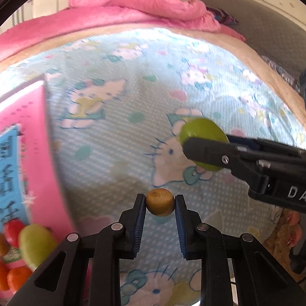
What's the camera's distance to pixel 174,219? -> 14.0 centimeters
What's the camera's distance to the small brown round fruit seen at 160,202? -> 10.9 centimeters
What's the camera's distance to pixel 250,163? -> 7.2 centimeters
